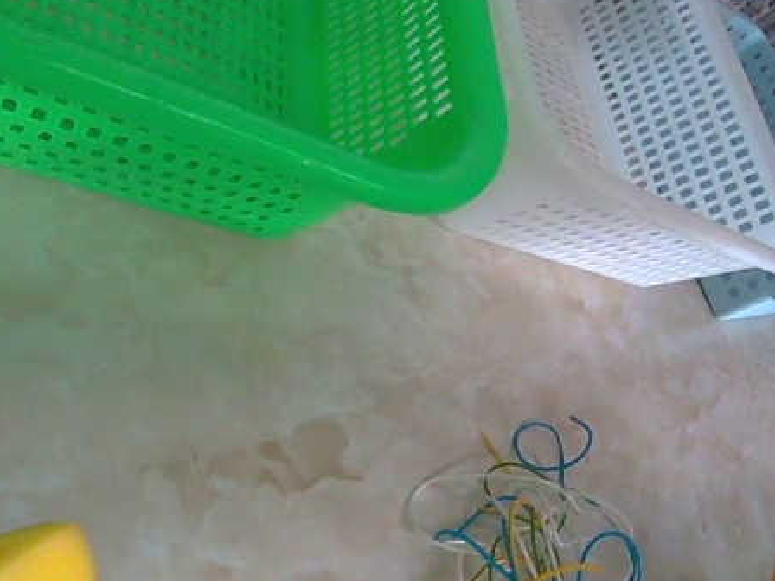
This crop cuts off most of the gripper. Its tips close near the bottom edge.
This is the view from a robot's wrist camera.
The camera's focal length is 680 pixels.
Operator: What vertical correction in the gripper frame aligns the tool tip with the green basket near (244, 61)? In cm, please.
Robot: 3.8 up
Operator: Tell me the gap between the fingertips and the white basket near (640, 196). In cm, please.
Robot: 23.3
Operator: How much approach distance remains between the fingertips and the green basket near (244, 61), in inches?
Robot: 10.7
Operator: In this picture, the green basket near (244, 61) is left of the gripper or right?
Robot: left
